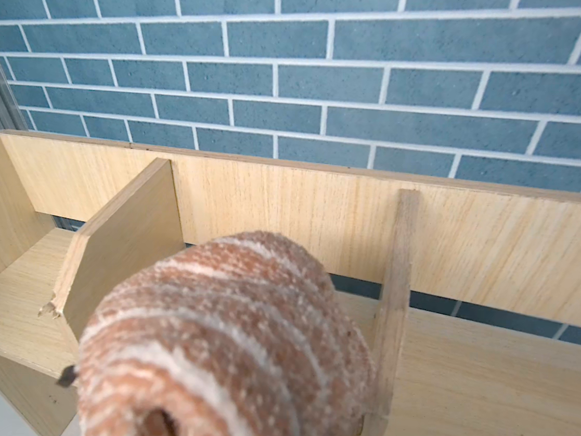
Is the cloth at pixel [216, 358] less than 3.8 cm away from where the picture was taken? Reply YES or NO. NO
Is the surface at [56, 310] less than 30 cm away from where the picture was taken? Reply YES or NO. YES
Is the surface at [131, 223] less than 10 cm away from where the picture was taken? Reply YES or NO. NO
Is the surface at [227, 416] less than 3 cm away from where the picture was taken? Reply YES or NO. NO
